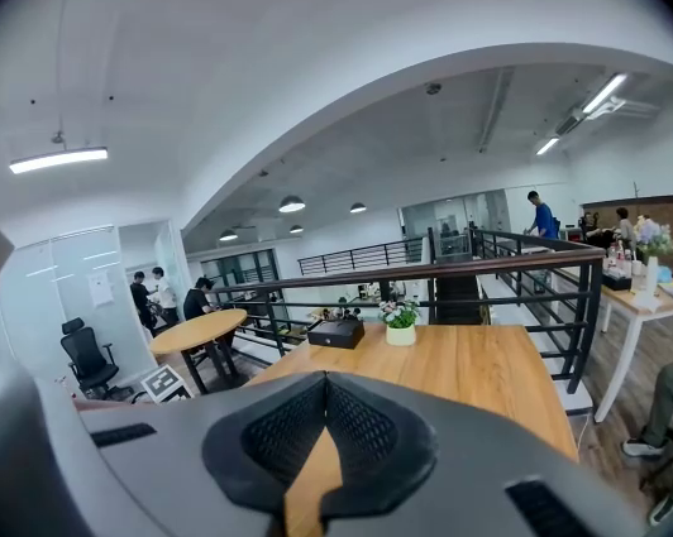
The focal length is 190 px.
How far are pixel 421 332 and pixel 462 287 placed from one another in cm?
544.1

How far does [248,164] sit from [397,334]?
188.1 cm

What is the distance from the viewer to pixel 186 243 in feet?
16.012

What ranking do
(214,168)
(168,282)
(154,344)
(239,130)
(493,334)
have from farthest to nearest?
1. (168,282)
2. (214,168)
3. (239,130)
4. (154,344)
5. (493,334)

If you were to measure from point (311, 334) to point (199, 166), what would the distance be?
2891 mm

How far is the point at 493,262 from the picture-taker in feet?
2.761

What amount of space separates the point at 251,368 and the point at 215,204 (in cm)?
221.4

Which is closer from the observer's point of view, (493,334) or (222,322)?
(493,334)

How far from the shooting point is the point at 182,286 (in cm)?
276.5

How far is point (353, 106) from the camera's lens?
3.689 feet

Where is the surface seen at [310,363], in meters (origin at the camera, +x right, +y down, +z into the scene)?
(-0.106, 0.395, 0.733)

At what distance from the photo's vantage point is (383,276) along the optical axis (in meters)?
1.181

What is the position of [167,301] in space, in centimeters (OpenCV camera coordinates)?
(-367.1, 67.2, 326.1)

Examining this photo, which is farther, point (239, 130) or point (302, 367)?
point (239, 130)

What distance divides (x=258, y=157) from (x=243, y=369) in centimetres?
233.0

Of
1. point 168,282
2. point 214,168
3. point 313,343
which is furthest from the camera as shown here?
point 168,282

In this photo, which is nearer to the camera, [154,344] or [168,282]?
[154,344]

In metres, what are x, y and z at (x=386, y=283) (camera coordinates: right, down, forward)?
(0.324, 0.096, 1.213)

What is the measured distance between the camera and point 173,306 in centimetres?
330.7

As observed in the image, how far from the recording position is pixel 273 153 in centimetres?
154.1

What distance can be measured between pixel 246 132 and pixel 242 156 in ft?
0.824

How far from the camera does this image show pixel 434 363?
1.892 feet

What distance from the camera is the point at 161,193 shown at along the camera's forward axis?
2.535m
